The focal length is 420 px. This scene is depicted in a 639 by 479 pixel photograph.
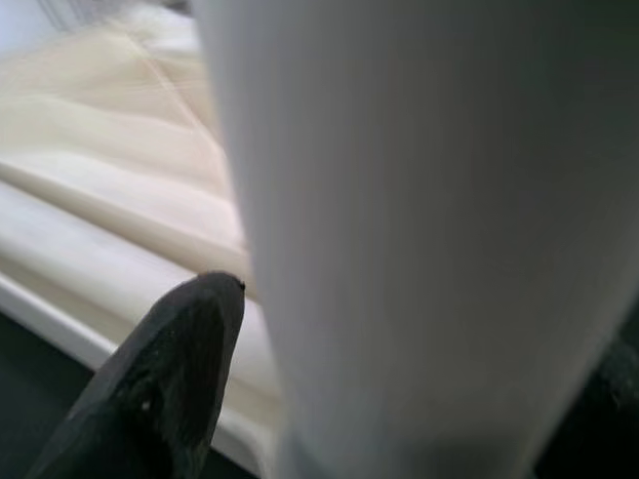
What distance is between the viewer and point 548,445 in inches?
2.57

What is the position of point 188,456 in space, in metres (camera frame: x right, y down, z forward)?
(-0.022, 0.036, 0.069)

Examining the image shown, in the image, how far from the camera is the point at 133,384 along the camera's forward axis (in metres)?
0.061

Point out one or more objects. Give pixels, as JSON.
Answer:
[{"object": "leg", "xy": [424, 218]}]

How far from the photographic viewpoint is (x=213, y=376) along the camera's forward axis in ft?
0.263

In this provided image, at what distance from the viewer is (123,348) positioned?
0.066 meters

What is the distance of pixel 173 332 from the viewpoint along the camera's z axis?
2.66 inches

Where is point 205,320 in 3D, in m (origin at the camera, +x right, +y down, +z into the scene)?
(-0.021, 0.015, 0.075)

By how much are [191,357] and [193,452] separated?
0.016 meters

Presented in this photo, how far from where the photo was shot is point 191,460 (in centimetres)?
7.0

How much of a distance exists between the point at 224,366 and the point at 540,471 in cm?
6.1

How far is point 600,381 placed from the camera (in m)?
0.068

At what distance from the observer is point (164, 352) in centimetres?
6.5
